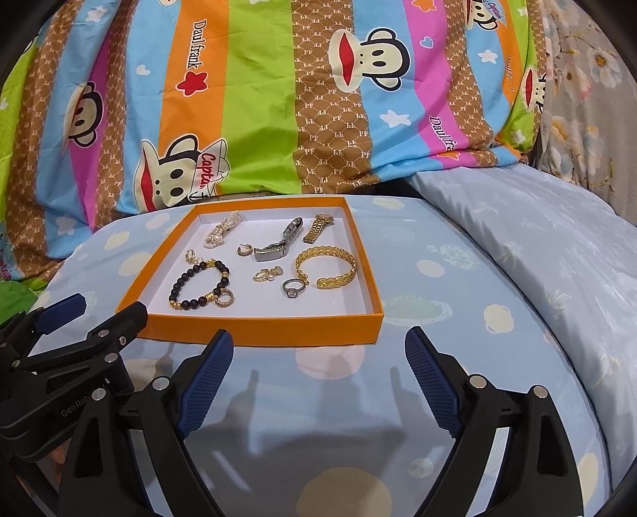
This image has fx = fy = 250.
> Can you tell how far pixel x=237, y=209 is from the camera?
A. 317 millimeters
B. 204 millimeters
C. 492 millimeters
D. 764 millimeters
A
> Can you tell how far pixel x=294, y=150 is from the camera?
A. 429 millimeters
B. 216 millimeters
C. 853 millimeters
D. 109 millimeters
A
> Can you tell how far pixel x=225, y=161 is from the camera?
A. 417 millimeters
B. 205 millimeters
A
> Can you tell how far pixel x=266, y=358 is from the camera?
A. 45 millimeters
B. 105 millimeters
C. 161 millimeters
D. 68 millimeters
C
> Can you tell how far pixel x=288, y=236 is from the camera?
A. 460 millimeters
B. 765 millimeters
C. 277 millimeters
C
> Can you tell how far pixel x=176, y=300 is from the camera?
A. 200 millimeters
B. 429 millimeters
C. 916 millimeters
A
